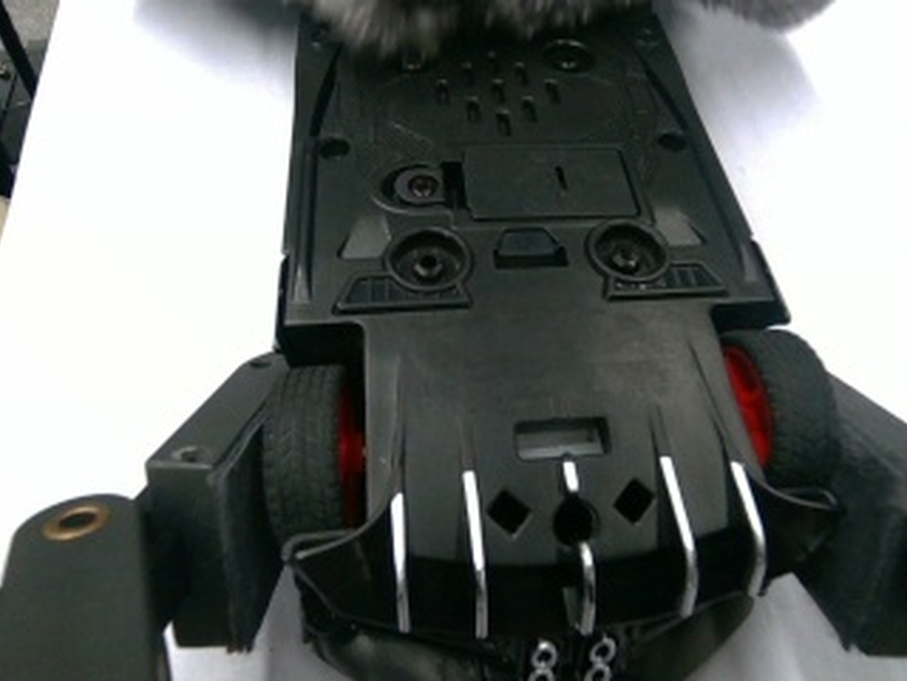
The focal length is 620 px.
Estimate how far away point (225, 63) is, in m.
0.156
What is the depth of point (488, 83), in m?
0.095
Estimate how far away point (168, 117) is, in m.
0.147
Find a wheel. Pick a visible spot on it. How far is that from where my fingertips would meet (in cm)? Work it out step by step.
Where the fingertips would meet: pixel (512, 376), depth ≈ 11.2 cm
Wheel: pixel (772, 361), depth ≈ 7.2 cm
Forward = object depth − fingertip depth = 7.2 − 11.2 = -4.0 cm
Right of the fingertips ≈ 2.8 cm
Down from the fingertips ≈ -0.4 cm
Total distance = √(forward² + right² + down²) = √((-4.0)² + 2.8² + (-0.4)²) = 4.9 cm
